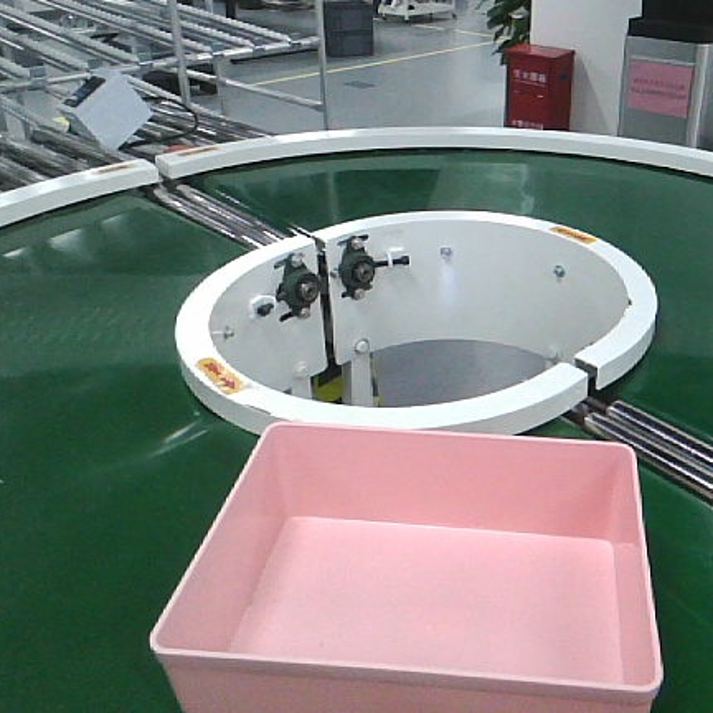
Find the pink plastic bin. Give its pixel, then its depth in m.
(347, 568), 0.700 m
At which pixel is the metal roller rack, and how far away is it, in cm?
(179, 12), 244.2 cm
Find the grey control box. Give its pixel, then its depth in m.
(108, 106), 1.967 m
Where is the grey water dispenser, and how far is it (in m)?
(687, 60), 3.283 m
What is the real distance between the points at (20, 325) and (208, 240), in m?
0.36
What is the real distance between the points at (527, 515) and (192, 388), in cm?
44.8
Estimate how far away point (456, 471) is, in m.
0.72
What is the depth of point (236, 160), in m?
1.71
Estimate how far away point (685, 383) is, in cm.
97.3
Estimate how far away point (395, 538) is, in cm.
73.2
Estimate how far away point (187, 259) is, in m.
1.31
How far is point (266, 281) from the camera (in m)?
1.19
